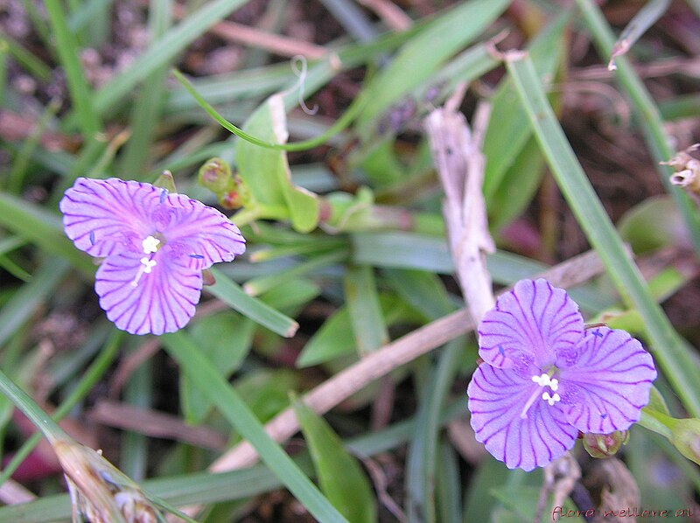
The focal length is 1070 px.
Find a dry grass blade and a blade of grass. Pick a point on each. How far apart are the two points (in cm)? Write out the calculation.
Dry grass blade: at (465, 198), depth ~ 9.7 cm
Blade of grass: at (269, 144), depth ~ 8.5 cm
Gap in the image plane ~ 1.7 cm
Depth gap = 9.7 - 8.5 = 1.2 cm
Distance = sqrt(gap in the image plane**2 + depth gap**2) = sqrt(1.7**2 + 1.2**2) = 2.1 cm
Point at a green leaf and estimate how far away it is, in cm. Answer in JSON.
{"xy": [516, 120], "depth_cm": 10.2}
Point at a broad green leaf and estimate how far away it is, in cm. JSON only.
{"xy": [274, 170], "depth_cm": 9.3}
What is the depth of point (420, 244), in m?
0.103
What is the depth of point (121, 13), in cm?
11.9
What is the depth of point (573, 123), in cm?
12.3
